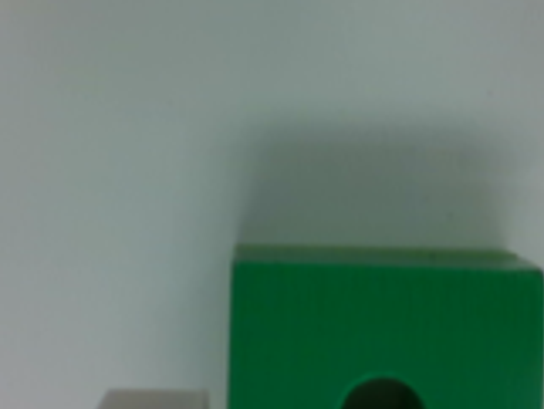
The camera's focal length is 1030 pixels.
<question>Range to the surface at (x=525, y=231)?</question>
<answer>approximately 22.6 cm</answer>
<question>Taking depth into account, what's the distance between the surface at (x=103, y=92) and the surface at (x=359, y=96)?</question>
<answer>approximately 5.6 cm</answer>
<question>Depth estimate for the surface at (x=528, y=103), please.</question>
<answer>approximately 22.4 cm</answer>
